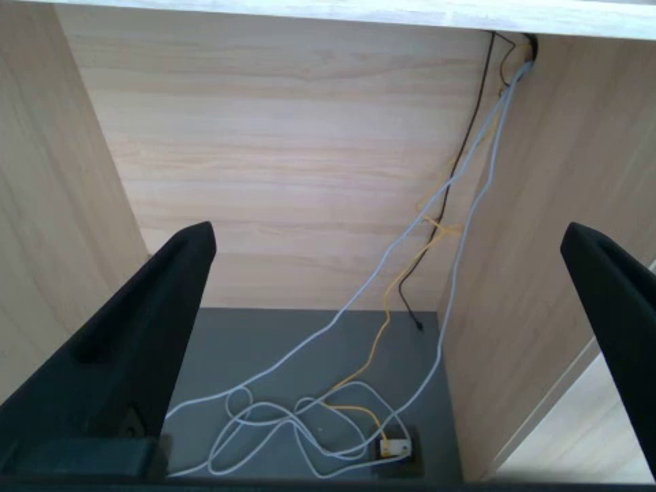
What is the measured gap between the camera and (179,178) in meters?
1.015

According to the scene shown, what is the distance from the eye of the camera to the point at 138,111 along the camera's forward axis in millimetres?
908

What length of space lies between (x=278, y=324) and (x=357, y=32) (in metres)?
0.779

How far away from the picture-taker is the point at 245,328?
4.170ft

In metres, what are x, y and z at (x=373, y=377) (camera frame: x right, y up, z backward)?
(0.121, -0.345, -1.176)

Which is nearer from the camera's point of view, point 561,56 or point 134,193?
point 561,56

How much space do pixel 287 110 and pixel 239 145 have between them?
0.130 metres

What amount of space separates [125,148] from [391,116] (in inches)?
21.20

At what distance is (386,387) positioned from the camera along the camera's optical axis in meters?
1.160

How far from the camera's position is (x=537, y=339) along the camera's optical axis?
2.314ft

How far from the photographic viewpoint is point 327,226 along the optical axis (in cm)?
109.5

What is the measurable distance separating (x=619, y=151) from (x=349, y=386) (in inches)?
33.17

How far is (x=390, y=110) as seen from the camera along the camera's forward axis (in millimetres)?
881

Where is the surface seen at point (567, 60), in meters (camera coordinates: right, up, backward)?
(0.350, 0.269, -0.655)

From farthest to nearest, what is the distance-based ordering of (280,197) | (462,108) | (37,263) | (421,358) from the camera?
(421,358) → (280,197) → (462,108) → (37,263)

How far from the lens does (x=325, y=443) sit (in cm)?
108.1

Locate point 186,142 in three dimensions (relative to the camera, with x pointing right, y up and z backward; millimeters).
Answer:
(-280, 203, -952)

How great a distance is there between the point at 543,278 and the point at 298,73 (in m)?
0.549

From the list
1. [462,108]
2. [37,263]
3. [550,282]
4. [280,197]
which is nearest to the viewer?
[550,282]

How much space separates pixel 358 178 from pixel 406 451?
2.111 feet

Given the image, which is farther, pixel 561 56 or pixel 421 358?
pixel 421 358

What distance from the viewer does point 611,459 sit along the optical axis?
78.8 centimetres

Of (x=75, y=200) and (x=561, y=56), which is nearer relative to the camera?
(x=561, y=56)
